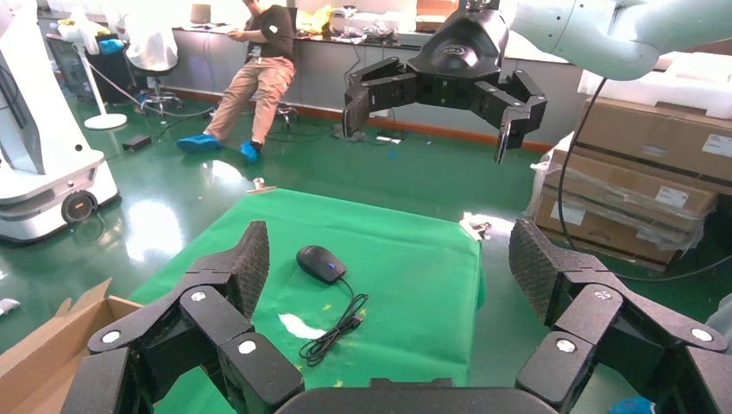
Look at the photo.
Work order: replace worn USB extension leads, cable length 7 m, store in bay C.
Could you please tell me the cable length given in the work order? 7 m
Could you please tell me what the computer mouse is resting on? A green cloth-covered table
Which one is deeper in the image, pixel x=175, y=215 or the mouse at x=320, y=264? The farther one is pixel x=175, y=215.
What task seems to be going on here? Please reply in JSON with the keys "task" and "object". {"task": "robot preparing to pick up an object", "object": "wired computer mouse"}
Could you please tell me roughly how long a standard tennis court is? A standard tennis court is about 23.8 metres (78 feet) long.
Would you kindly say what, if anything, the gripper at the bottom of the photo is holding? Nothing; its jaws are open
